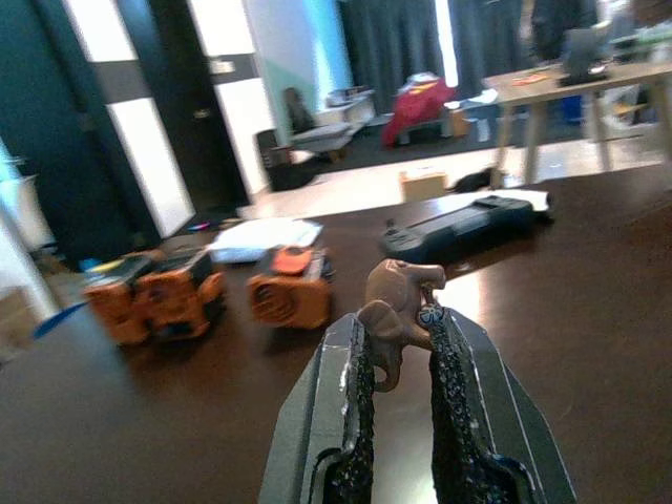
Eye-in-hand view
Q1. How far is the spot at <476, 477> from the small brown elephant-shaped key fob seen at <396, 316>?
A1. Around 45 mm, point to point.

Q2. How far is the spot at <485, 227> from the spot at <307, 471>?
A2. Around 509 mm, point to point.

Q3. How far is the spot at <628, 366> from the spot at <391, 347>?
A3. Around 310 mm, point to point.

Q4. How far is the spot at <627, 394> from the spot at <532, 286>?
A4. Around 165 mm, point to point.

Q5. For the small brown elephant-shaped key fob seen at <396, 316> and the spot at <627, 394>, whose distance to the camera is larger?
A5. I think the spot at <627, 394>.

Q6. How far does the camera sit from the spot at <307, 471>?
A6. I'd say 65 mm.

Q7. Which is nearer to the camera, would you say: the spot at <532, 286> or the spot at <476, 477>?
A7. Looks like the spot at <476, 477>.

